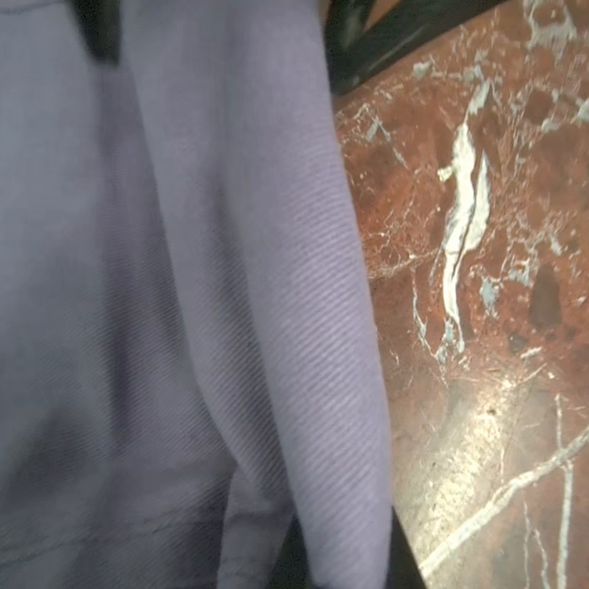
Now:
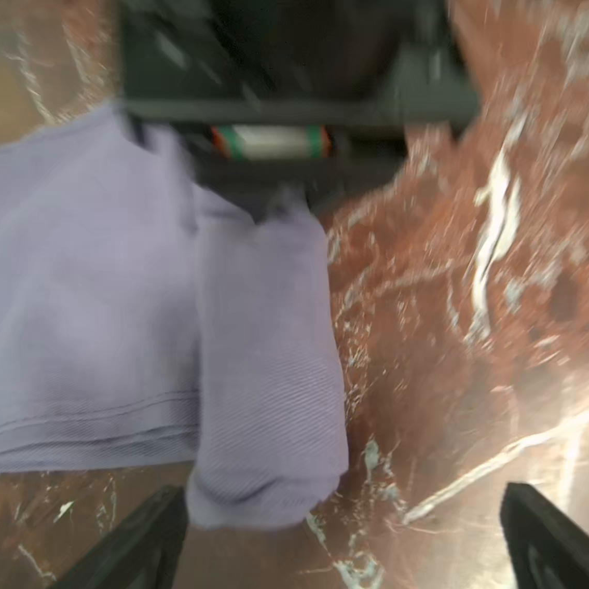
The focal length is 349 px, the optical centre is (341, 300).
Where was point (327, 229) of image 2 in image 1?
hidden
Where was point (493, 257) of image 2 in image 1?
[464, 249]
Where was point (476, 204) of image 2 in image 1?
[440, 183]
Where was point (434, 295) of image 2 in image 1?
[395, 298]
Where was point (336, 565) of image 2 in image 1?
out of view
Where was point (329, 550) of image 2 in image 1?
out of view
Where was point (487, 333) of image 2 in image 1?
[463, 346]
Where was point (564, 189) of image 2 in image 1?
[535, 171]
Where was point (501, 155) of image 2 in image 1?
[465, 127]
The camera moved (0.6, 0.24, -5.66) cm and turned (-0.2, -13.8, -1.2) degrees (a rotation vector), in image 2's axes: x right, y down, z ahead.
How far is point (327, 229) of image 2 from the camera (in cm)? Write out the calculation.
In image 1: hidden, so can't triangulate
Depth ≈ 21.4 cm
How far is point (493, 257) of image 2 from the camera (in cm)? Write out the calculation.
In image 1: (464, 249)
Lens distortion: small
Without the rotation = (464, 249) rotated by (0.2, 13.8, 1.2) degrees = (571, 245)
Parallax in x = 571 − 493 = 78 px
Pixels from centre = 571 − 341 = 230 px
Depth = (focal length × move right − pixels from centre × move ahead) ÷ parallax = (349 × 0.6 − 230 × (-5.66)) ÷ 78 = (209.4 − (-1301.8)) ÷ 78 = 1511.2 ÷ 78 = 19.4 cm
